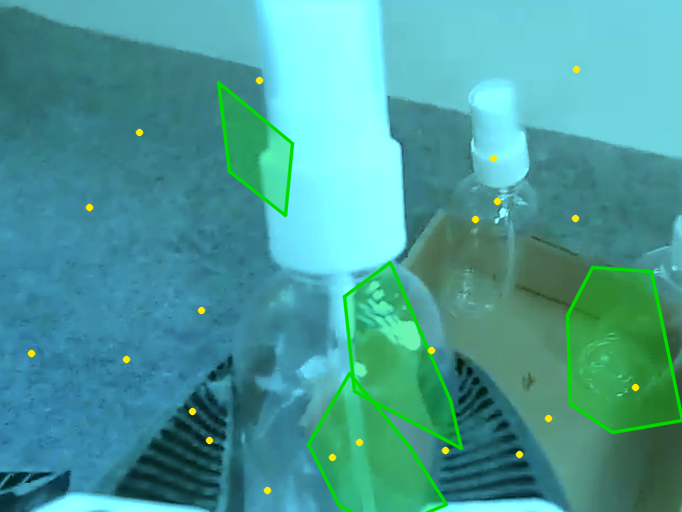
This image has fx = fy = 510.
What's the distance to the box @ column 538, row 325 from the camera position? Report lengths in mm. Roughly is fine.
286 mm

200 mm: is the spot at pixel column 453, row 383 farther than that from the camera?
No

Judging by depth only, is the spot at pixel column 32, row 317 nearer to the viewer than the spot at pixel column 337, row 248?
No

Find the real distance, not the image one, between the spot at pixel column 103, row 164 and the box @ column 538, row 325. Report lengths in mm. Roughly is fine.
341 mm

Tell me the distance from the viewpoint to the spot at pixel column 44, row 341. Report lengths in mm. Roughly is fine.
312 mm

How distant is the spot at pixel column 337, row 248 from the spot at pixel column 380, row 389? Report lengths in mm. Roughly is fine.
29 mm

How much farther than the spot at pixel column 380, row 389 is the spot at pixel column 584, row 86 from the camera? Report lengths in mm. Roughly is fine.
260 mm

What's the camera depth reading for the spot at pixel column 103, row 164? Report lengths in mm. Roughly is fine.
405 mm

